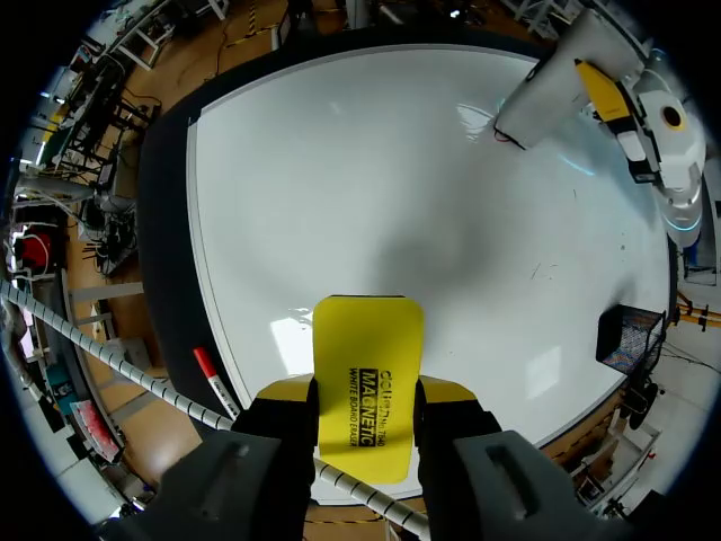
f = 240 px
**Question:** Depth-wise, the marker at (215, 378) or the eraser at (368, 361): which comes first? Tell me briefly.
**Answer:** The eraser is nearer the lens.

**Question:** Does the spot at (447, 343) lie farther from the camera than the spot at (268, 395)? (yes/no)
**Answer:** Yes.

**Question:** What distance is the spot at (437, 383) from the camera at? Tell me briefly.
**Answer:** Its depth is about 3.6 inches.

**Question:** How far does the spot at (304, 88) lie from the point of view of this shot? Tell me briefly.
**Answer:** The spot at (304, 88) sits about 7.9 inches away.

**Question:** Quick one: depth of the spot at (220, 301)? Tell me briefly.
**Answer:** Estimated at 8.4 inches.

**Question:** From the camera's point of view, which is nearer: the spot at (403, 461) or the spot at (463, 358)? Tell me briefly.
**Answer:** Going with the spot at (403, 461).

**Question:** How far from the eraser at (368, 361) is the marker at (215, 378)? Tell me briefly.
**Answer:** Just about 9.1 inches.

